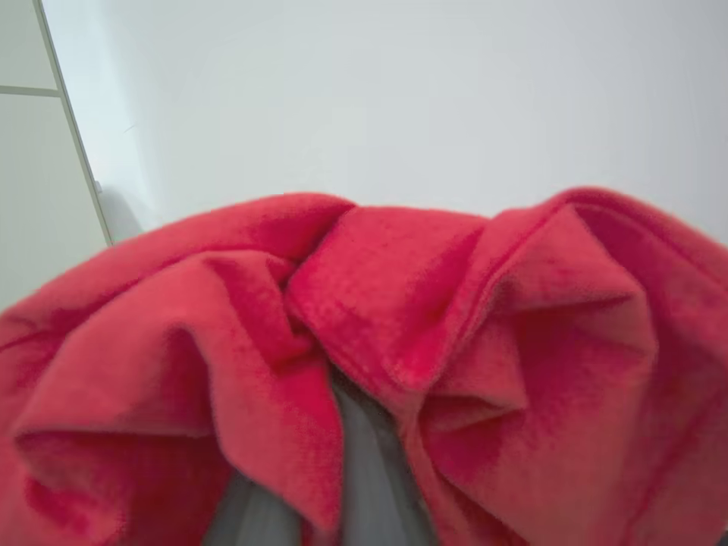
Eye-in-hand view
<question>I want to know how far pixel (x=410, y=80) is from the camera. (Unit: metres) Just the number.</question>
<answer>0.555</answer>
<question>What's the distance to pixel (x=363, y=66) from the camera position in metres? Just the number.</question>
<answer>0.576</answer>
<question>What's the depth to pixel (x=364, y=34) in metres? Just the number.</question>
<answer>0.561</answer>
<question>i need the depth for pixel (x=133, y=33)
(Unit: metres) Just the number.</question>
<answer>0.738</answer>
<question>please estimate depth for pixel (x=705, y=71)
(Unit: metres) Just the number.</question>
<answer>0.417</answer>
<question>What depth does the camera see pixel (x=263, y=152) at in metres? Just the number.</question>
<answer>0.700</answer>
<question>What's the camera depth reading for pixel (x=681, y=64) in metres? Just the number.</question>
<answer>0.426</answer>
